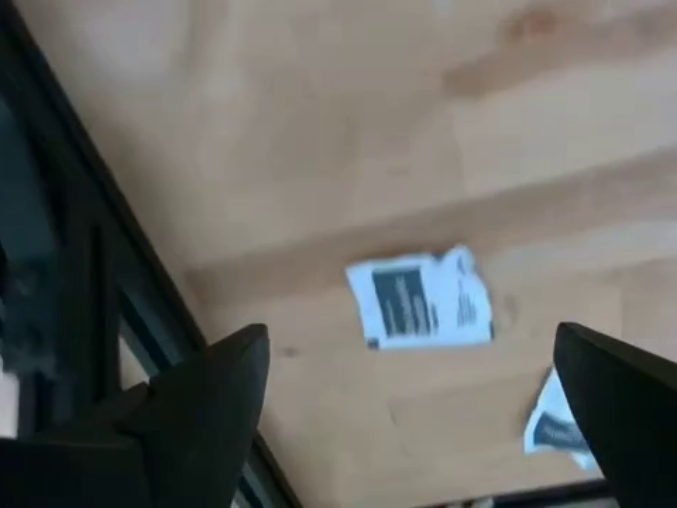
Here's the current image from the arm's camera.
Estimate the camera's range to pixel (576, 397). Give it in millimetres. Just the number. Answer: 94
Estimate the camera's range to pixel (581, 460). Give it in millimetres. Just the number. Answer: 228
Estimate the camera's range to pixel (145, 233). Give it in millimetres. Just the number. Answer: 184
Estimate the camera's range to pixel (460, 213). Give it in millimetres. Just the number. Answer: 171
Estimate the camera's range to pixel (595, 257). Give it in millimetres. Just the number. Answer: 176
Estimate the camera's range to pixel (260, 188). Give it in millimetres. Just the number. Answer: 171
